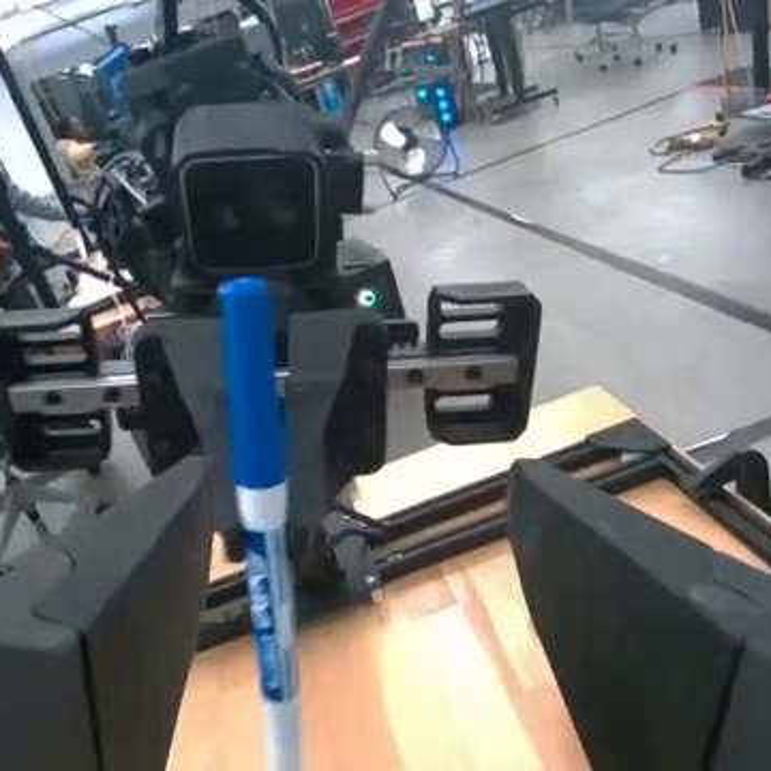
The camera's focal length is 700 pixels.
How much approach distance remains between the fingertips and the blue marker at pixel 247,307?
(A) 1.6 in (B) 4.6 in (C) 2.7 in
(A) 1.6 in
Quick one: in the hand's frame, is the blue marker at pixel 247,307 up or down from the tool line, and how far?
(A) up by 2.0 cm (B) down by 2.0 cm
(A) up by 2.0 cm
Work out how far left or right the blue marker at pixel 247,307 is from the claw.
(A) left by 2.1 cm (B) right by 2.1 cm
(A) left by 2.1 cm
